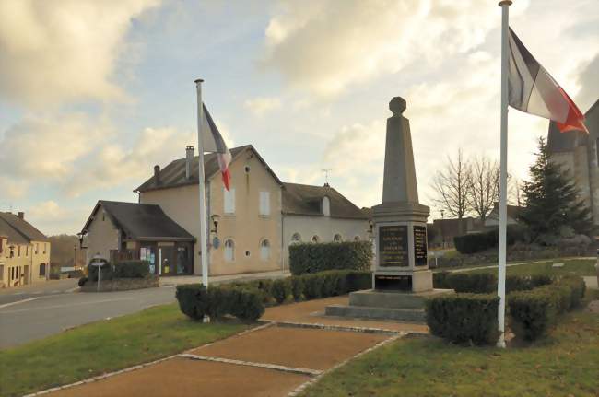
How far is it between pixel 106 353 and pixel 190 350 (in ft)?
4.92

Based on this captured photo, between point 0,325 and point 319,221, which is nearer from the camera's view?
point 0,325

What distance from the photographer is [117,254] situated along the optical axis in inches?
1238

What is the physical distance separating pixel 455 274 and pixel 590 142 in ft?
107

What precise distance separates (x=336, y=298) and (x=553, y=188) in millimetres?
19631

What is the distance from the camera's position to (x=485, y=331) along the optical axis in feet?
26.8

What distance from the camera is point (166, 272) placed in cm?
3303

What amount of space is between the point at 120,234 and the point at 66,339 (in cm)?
2327

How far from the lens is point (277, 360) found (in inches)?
314

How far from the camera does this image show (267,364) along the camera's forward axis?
7.76 metres

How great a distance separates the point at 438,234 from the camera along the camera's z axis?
61875mm

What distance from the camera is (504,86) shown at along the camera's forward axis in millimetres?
8711

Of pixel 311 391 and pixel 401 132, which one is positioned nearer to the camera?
pixel 311 391

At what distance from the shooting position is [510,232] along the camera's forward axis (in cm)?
3200

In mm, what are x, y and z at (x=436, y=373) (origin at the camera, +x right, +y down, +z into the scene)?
(1912, 2447, 6785)

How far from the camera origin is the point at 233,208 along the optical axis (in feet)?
116

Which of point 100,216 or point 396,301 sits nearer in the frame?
point 396,301

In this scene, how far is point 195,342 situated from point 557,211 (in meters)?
26.3

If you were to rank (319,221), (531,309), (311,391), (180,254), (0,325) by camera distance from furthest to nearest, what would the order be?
1. (319,221)
2. (180,254)
3. (0,325)
4. (531,309)
5. (311,391)

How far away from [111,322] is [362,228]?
3587 centimetres

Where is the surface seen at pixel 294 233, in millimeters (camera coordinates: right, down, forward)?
(-419, 2896, 40156)

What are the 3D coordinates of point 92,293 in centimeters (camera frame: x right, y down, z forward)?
(-1060, 486, 2488)

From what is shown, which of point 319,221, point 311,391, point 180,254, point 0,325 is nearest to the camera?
point 311,391
